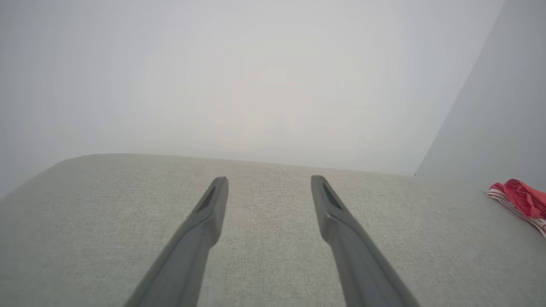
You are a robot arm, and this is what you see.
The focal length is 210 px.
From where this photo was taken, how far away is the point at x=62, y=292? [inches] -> About 6.6 inches.
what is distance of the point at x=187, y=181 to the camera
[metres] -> About 0.311 metres.
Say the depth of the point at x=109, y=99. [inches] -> About 18.9 inches.
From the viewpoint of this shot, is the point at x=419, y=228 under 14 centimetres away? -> No.
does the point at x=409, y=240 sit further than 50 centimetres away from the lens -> No.
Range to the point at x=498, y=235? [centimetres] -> About 26.9 centimetres.
